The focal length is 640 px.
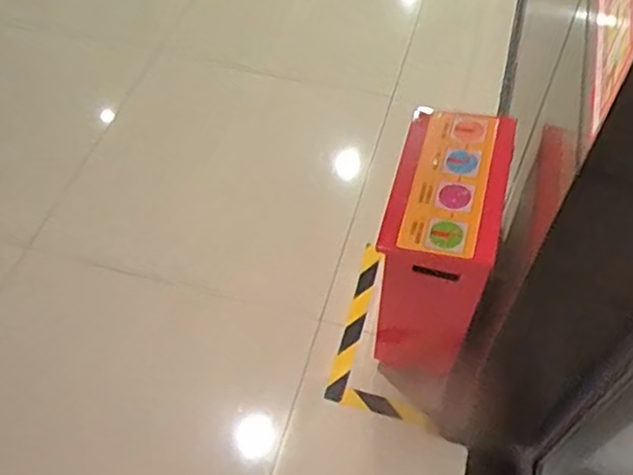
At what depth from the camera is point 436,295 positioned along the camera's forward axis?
1351 mm

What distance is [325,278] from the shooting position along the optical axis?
150.1cm

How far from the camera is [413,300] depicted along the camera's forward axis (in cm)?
135.4

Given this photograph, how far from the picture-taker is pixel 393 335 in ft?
4.480

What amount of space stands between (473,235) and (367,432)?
1.933 ft

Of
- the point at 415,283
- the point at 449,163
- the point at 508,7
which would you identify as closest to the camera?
the point at 449,163

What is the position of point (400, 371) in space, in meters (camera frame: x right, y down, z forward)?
(0.183, 0.295, 1.388)

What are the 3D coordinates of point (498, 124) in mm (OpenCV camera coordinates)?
(318, -197, 1097)

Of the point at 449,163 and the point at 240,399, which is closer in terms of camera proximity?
the point at 449,163

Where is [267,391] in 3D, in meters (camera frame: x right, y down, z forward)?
(-0.107, 0.340, 1.406)

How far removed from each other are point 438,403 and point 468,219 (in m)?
0.542

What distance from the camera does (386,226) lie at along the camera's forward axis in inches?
40.72

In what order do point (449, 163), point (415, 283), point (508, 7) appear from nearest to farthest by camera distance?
1. point (449, 163)
2. point (415, 283)
3. point (508, 7)

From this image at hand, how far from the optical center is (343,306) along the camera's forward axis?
147.2cm

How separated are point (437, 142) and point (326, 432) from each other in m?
0.678

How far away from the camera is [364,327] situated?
1.439 meters

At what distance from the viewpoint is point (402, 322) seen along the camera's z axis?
1.363m

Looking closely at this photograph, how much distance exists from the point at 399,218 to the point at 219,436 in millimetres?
720

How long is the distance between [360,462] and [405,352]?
25.0 cm

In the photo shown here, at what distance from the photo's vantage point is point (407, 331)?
1.374m

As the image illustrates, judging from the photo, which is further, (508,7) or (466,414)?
(508,7)

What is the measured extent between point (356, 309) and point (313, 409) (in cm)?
24.6
